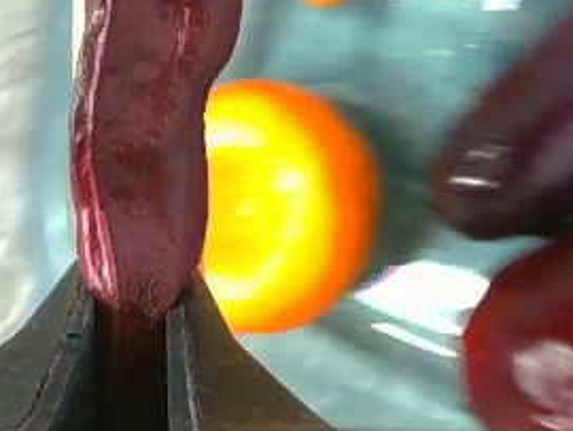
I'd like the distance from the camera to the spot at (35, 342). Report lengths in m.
0.100

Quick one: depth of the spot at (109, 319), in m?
0.115

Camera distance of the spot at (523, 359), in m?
0.226

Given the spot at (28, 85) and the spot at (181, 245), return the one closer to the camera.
spot at (181, 245)

